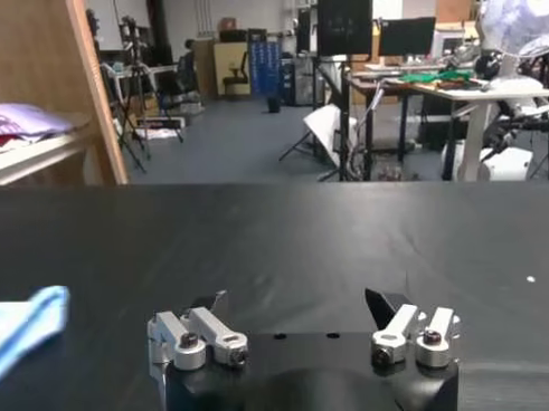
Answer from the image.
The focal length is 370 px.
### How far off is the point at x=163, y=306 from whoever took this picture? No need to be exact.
32 cm

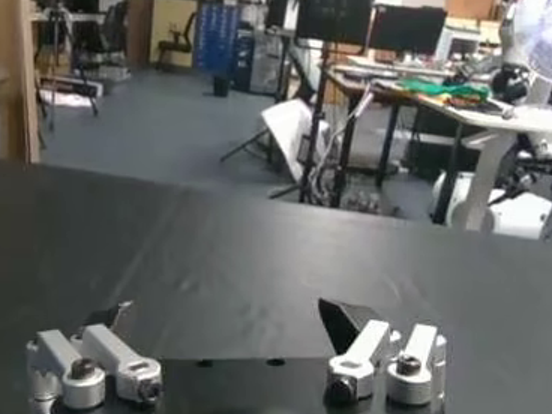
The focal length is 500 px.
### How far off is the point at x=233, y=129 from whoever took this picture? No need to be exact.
438 cm

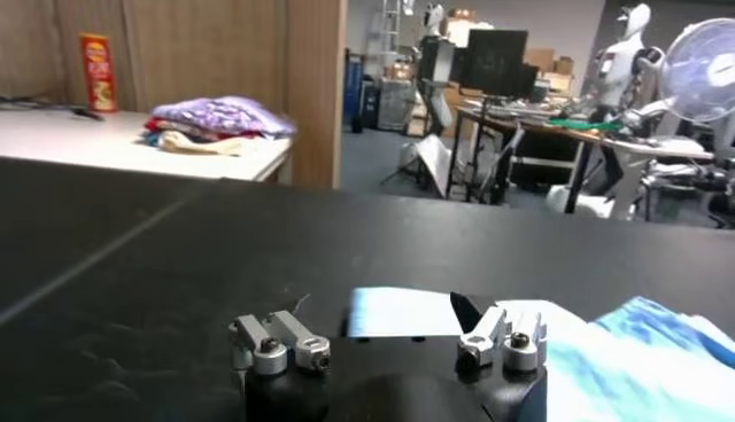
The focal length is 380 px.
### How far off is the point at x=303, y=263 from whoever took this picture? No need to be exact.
39 cm

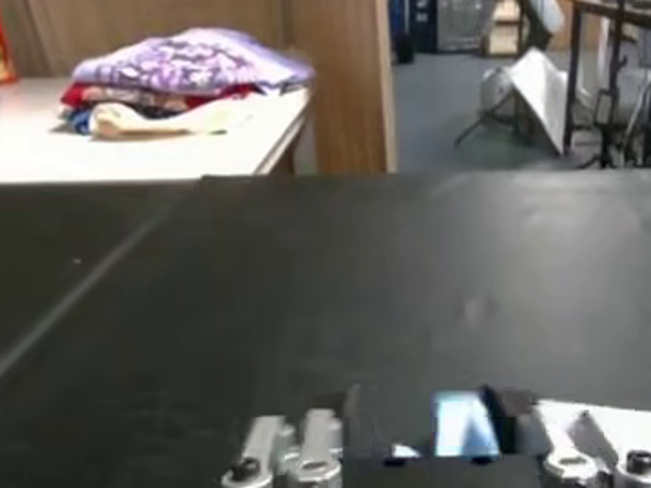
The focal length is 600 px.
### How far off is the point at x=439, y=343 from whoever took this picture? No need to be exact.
31 cm

